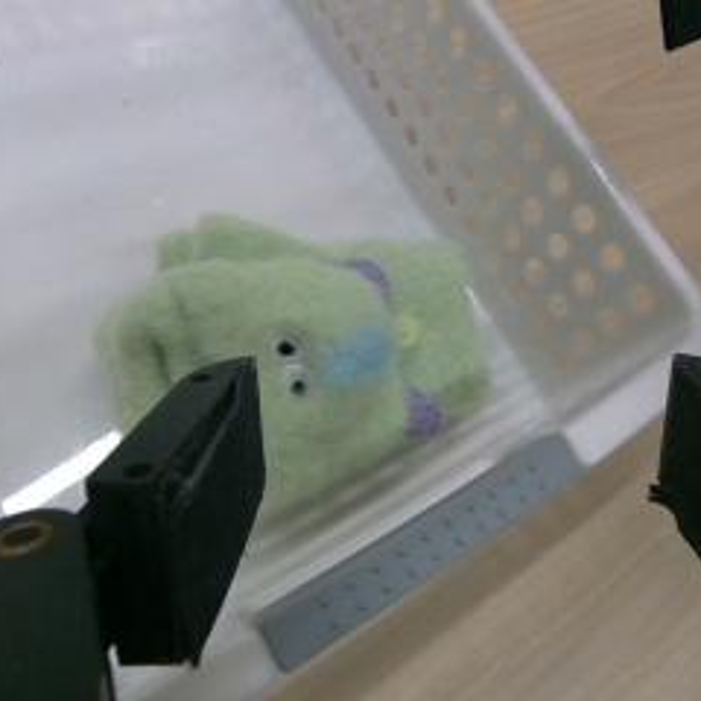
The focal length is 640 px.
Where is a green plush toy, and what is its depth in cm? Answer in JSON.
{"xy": [349, 313], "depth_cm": 17.0}
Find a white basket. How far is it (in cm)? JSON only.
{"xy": [30, 132], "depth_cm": 22.5}
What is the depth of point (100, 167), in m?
0.229
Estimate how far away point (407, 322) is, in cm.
19.8
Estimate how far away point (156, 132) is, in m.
0.241
